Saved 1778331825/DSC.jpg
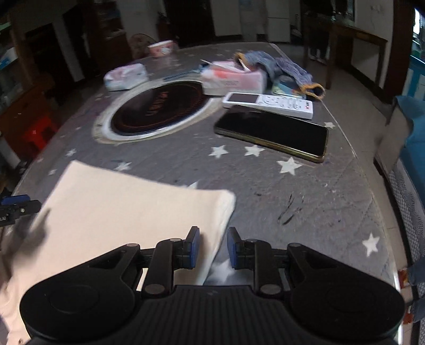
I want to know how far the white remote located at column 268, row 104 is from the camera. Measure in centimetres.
29.4 centimeters

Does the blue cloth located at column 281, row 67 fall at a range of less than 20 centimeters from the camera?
no

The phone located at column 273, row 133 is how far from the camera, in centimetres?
25.3 centimeters

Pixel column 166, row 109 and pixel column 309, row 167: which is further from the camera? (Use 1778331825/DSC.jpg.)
pixel column 166, row 109

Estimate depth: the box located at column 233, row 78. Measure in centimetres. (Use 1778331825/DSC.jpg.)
31.7 centimeters

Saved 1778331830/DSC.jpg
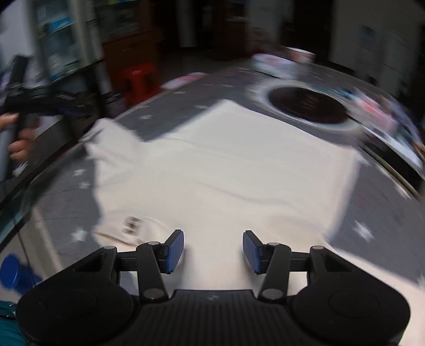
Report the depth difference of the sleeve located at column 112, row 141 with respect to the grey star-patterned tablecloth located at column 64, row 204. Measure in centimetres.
9.3 centimeters

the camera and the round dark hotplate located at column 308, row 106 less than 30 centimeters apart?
no

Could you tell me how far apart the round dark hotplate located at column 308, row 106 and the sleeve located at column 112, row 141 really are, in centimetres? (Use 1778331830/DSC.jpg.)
43.8 centimeters

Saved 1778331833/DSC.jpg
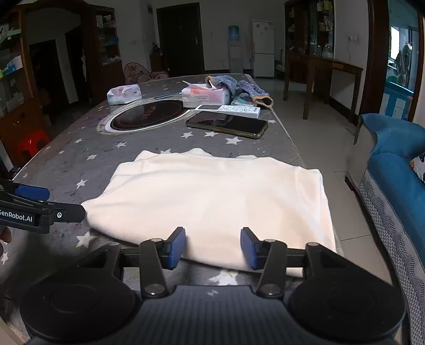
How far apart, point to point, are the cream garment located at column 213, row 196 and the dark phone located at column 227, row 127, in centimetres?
19.7 centimeters

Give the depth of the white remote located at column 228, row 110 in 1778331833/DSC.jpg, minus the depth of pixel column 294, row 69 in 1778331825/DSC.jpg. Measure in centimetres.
11.9 centimeters

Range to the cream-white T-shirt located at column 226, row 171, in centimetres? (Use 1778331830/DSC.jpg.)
26.4 centimeters

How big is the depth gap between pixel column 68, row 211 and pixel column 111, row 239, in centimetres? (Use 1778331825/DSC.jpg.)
3.2 centimeters

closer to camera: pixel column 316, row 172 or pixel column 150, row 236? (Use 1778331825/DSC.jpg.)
pixel column 150, row 236

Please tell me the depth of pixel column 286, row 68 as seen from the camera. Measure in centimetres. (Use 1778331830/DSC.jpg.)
55.9 centimeters

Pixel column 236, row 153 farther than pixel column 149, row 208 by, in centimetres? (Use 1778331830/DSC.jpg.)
6.0 centimeters

